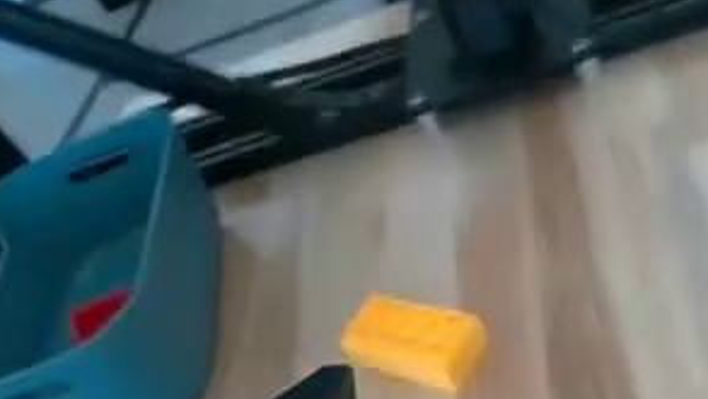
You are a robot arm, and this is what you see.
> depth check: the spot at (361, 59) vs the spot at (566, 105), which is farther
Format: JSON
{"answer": "spot at (361, 59)"}
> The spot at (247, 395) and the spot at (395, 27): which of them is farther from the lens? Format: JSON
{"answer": "spot at (395, 27)"}
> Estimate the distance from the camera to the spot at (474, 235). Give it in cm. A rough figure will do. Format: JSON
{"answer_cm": 42}
